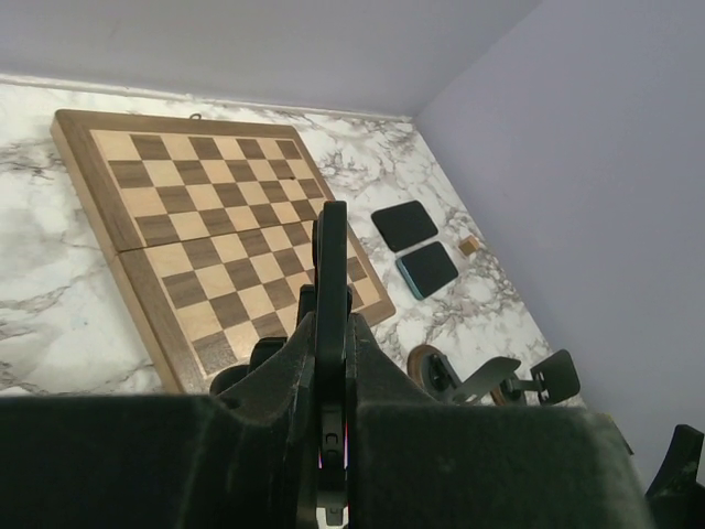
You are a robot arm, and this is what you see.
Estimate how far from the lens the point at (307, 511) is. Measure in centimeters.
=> Its depth is about 8.1 cm.
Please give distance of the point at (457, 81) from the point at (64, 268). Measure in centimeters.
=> Roughly 80.8 cm.
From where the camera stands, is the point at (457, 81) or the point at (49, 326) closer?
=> The closer one is the point at (49, 326).
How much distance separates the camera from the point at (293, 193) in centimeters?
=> It's 51.8 cm away.
